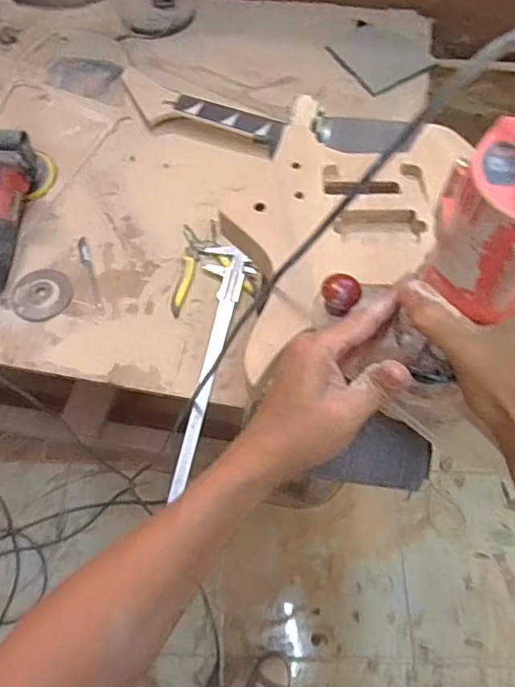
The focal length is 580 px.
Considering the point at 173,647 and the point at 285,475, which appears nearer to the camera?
the point at 285,475

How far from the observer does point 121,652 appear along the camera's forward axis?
1.163 ft

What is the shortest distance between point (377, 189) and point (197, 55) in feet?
2.35

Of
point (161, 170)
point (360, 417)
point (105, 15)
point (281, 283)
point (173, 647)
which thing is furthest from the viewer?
point (173, 647)

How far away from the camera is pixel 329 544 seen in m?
1.35

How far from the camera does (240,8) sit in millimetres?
1149

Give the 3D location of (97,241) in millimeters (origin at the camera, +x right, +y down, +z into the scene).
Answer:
(-252, -161, 892)

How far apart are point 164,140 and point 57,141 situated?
0.19 meters

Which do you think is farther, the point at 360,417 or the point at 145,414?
the point at 145,414

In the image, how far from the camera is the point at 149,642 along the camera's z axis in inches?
14.49

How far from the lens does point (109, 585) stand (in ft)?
1.17

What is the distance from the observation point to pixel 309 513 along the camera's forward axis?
135.8 cm

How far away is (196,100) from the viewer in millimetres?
961

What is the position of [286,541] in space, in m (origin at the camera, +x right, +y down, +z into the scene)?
(0.063, 0.438, 1.340)

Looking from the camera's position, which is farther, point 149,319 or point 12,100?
point 12,100

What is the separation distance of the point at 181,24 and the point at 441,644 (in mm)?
1385

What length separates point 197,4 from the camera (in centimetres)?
112.9

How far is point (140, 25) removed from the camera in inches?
43.05

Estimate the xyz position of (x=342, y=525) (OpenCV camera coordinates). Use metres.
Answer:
(0.192, 0.411, 1.368)

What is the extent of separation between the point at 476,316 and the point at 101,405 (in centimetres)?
107.1

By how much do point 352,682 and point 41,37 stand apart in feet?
4.77

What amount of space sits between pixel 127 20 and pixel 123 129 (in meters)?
0.28

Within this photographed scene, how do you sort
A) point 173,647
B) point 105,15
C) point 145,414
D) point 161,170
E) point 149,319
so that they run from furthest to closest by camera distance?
point 145,414
point 173,647
point 105,15
point 161,170
point 149,319
